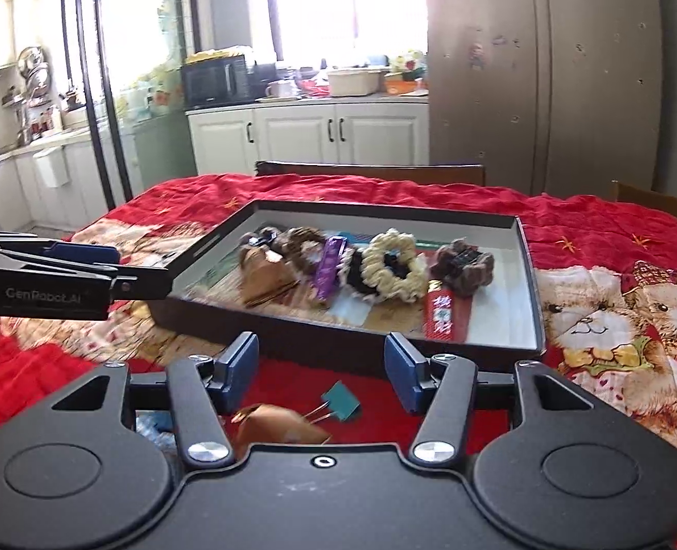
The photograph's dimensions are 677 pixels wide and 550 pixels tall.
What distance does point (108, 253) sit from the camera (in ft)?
0.704

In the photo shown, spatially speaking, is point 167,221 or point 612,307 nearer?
point 612,307

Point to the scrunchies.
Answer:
[389,264]

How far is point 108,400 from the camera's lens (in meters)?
0.064

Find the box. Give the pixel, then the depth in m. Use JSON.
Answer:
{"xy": [529, 293], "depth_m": 0.286}

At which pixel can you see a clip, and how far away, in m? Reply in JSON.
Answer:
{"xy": [340, 400], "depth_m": 0.240}

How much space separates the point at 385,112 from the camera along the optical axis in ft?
5.380

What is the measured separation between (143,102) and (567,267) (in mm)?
2181

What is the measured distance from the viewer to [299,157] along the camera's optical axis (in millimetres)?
1890

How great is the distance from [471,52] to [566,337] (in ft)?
3.866

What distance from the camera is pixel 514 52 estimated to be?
1041mm

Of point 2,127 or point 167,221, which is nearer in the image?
point 167,221

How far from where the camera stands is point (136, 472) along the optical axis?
0.154 feet

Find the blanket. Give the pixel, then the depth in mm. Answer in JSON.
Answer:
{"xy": [635, 252], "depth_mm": 358}

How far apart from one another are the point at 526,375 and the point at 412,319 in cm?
22.7

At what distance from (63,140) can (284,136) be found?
1784mm

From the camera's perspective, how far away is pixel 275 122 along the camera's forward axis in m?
1.826

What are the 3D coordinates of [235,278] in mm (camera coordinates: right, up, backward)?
(-103, -5, -377)

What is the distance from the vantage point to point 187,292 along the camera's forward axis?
355 millimetres

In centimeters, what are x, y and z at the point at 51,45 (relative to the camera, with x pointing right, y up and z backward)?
(-280.5, 219.4, -246.5)

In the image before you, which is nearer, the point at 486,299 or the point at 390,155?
the point at 486,299

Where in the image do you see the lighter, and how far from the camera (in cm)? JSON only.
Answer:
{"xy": [439, 316], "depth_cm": 28.8}
